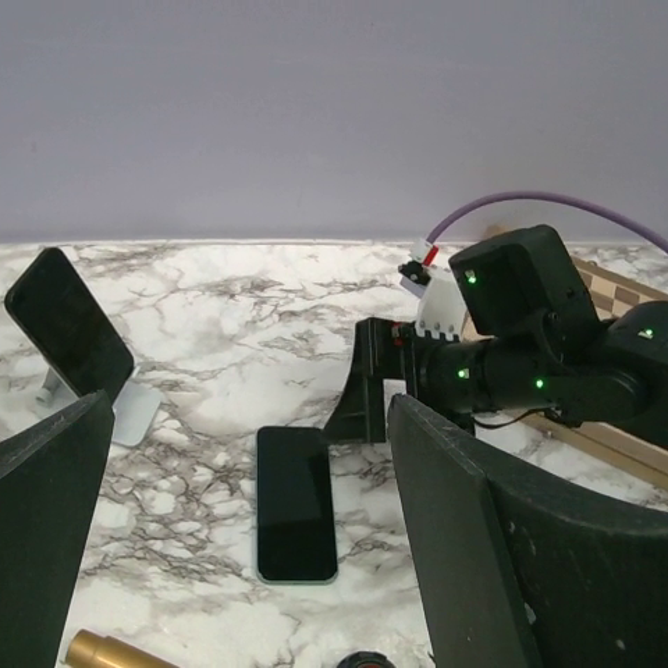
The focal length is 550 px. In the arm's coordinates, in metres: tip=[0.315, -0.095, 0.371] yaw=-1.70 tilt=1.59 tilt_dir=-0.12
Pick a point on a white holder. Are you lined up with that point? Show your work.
White holder: at (137, 404)
Spot straight below the gripper: (208, 664)
Error right in the picture ≈ -0.088 m
Error up in the picture ≈ 0.222 m
Picture right, in the arm's axes = (cos(yaw), sin(yaw)) = (cos(-1.70), sin(-1.70)) = (-0.129, -0.992)
Picture up, in the arm's axes = (-sin(yaw), cos(yaw)) = (0.992, -0.129)
Move = error right * picture right + error up * picture up = -0.088 * (-0.129, -0.992) + 0.222 * (0.992, -0.129) = (0.232, 0.059) m
Target = tip + move = (0.315, -0.095) + (0.232, 0.059) = (0.547, -0.036) m
Distance to move = sqrt(0.232^2 + 0.059^2) = 0.239 m
Lined up (within 0.02 m)? 0.239 >= 0.02, so no
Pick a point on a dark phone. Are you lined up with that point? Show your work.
Dark phone: at (50, 302)
Spot straight below the gripper: (208, 664)
Error right in the picture ≈ -0.146 m
Error up in the picture ≈ 0.219 m
Picture right, in the arm's axes = (cos(yaw), sin(yaw)) = (cos(-1.70), sin(-1.70)) = (-0.129, -0.992)
Picture up, in the arm's axes = (-sin(yaw), cos(yaw)) = (0.992, -0.129)
Move = error right * picture right + error up * picture up = -0.146 * (-0.129, -0.992) + 0.219 * (0.992, -0.129) = (0.236, 0.117) m
Target = tip + move = (0.315, -0.095) + (0.236, 0.117) = (0.551, 0.022) m
Distance to move = sqrt(0.236^2 + 0.117^2) = 0.263 m
Lined up (within 0.02 m)? 0.263 >= 0.02, so no
